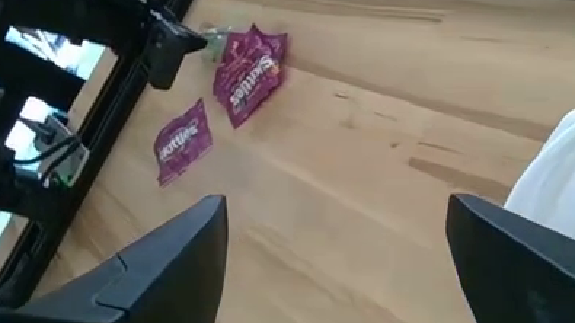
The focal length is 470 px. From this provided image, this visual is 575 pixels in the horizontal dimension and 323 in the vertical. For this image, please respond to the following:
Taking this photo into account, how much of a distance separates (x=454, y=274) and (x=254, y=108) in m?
0.246

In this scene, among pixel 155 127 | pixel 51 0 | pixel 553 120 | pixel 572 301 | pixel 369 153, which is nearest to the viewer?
pixel 572 301

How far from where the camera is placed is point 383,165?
0.340 m

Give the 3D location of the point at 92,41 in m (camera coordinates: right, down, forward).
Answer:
(-0.178, -0.110, 0.428)

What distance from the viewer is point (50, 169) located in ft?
2.015

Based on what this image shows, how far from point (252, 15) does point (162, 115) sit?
0.161m

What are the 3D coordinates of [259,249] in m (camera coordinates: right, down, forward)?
(-0.022, 0.071, 0.390)

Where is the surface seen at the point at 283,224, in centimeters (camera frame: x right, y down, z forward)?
(-0.3, 5.0, 38.3)

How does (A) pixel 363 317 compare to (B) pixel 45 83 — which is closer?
(A) pixel 363 317

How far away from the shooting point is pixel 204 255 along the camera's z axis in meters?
0.088

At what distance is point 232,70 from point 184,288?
0.419 meters

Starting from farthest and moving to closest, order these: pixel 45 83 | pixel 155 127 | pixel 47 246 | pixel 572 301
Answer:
pixel 45 83 > pixel 47 246 > pixel 155 127 > pixel 572 301

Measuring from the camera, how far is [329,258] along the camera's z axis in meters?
0.344

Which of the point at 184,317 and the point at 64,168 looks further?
the point at 64,168

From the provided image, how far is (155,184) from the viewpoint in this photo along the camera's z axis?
521 mm

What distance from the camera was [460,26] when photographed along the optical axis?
335 mm

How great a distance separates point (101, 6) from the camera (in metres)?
0.412

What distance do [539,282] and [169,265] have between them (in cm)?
5.7

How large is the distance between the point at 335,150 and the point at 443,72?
10.1 cm

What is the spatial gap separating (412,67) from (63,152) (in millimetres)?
494

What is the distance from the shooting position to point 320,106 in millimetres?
400

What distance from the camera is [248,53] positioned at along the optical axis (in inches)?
18.28

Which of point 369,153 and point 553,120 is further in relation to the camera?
point 369,153
